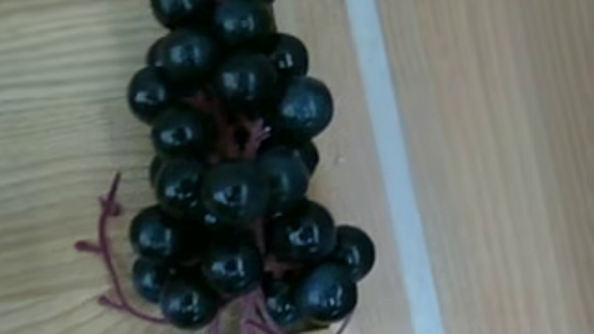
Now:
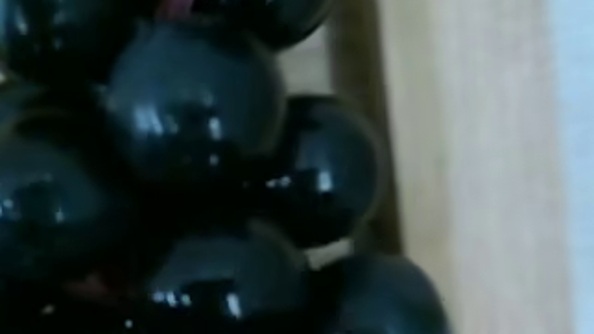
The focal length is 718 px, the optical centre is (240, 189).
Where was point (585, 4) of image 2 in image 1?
out of view
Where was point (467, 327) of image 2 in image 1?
[318, 143]
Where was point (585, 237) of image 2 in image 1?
[370, 101]
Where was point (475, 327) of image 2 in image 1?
[322, 143]
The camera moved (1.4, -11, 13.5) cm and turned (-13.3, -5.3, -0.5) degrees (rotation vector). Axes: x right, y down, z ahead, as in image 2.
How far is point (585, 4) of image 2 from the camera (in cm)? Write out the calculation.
Match in image 1: out of view, so can't triangulate
Estimated depth ~ 13.0 cm
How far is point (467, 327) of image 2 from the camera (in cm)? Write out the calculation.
Match in image 1: (318, 143)
Lens distortion: small
Corrected for the turn = (318, 143) rotated by (13.3, 5.3, 0.5) degrees = (393, -31)
Parallax in y = -31 - 327 = -358 px
Pixels from centre = -31 - 189 = -220 px
Depth = (focal length * move down - pixels from centre * move ahead) / parallax = (718 * (-11) - (-220) * 13.5) / (-358) = (-7898 - (-2970)) / (-358) = -4928 / (-358) = 13.8 cm
